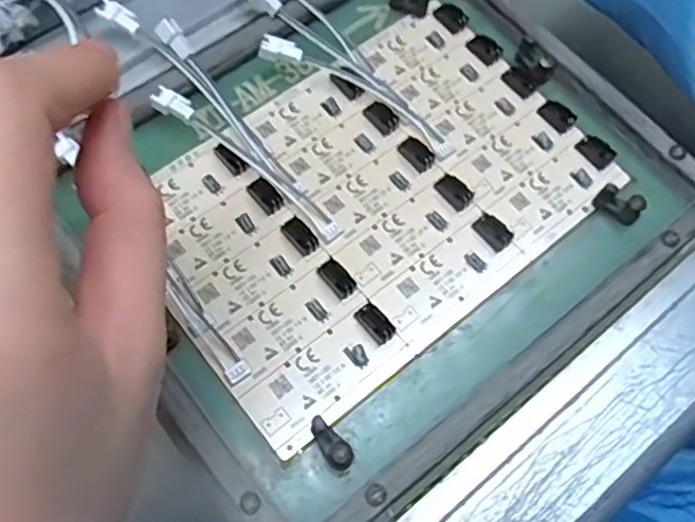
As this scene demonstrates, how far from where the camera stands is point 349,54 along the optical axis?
0.313 metres

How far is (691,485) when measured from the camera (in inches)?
18.78

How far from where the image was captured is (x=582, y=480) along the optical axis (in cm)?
23.9

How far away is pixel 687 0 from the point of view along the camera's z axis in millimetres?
276

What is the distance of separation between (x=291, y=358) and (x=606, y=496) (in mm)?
125

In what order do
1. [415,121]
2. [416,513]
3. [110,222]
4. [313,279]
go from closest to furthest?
1. [110,222]
2. [416,513]
3. [313,279]
4. [415,121]

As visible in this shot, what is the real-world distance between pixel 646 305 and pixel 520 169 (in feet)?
0.257

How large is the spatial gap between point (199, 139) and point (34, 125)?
0.180 m

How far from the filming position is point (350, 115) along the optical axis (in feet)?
0.999

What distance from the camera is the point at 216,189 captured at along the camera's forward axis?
0.286 meters

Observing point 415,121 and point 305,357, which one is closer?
point 305,357

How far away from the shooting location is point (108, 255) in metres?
0.149

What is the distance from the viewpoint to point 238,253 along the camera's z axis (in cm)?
27.6

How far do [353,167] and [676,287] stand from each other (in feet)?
0.471

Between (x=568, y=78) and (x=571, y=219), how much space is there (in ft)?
0.233

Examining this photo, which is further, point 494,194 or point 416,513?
point 494,194

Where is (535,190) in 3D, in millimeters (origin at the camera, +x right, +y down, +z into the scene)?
(83, -31, 296)

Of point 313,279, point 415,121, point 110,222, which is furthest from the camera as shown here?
point 415,121

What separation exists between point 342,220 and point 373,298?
3.7cm

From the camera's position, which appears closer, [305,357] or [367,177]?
[305,357]

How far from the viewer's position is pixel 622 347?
0.263 metres

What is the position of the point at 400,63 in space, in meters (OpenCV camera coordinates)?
(0.025, -0.095, 0.320)

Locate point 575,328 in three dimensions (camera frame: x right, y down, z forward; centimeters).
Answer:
(9.0, 2.7, 26.3)
